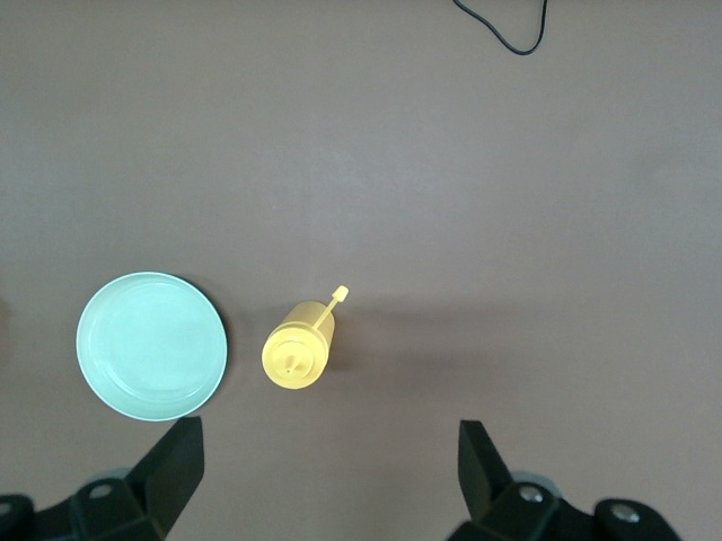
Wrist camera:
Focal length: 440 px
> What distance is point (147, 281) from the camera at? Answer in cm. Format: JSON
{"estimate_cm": 57.0}
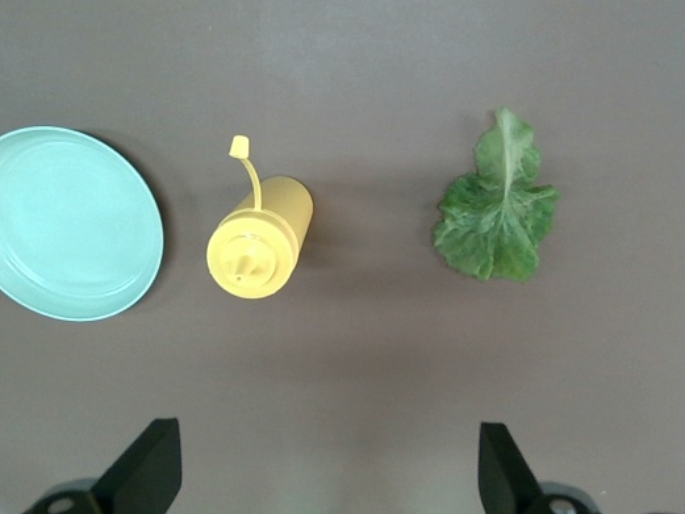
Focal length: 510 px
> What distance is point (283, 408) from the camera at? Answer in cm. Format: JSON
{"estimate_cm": 59.2}
